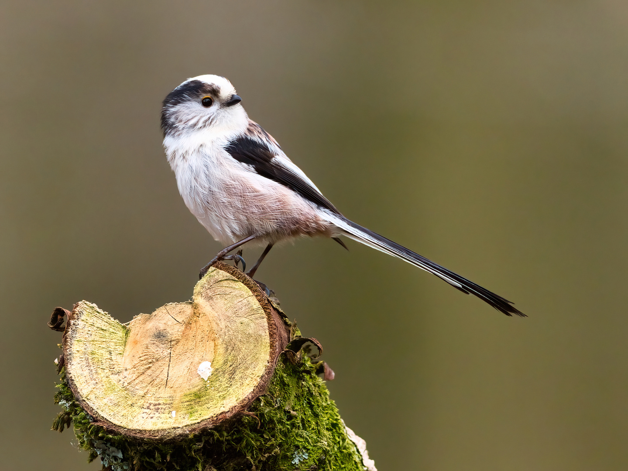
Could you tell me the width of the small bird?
53 millimeters.
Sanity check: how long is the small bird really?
146 millimeters.
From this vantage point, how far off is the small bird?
212 millimeters.
